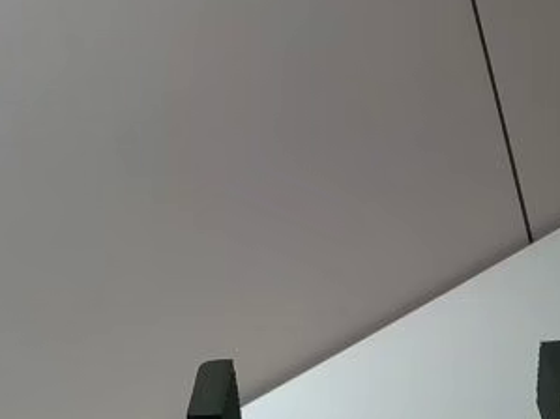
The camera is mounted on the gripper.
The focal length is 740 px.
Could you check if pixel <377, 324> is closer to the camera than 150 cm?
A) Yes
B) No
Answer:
A)
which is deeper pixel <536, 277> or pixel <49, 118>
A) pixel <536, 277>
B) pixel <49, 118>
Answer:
A)
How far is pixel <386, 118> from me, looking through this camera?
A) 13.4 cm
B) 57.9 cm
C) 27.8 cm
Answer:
B)
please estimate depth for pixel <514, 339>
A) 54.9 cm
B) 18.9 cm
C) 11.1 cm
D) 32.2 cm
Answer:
A)
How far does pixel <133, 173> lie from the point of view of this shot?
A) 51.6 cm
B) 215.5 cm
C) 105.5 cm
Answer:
A)
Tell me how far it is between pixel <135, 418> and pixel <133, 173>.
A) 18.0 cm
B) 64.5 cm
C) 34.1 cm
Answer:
A)
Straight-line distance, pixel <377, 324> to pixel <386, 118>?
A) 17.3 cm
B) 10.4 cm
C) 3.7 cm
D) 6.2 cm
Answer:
A)
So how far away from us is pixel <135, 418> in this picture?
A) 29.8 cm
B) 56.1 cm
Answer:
B)
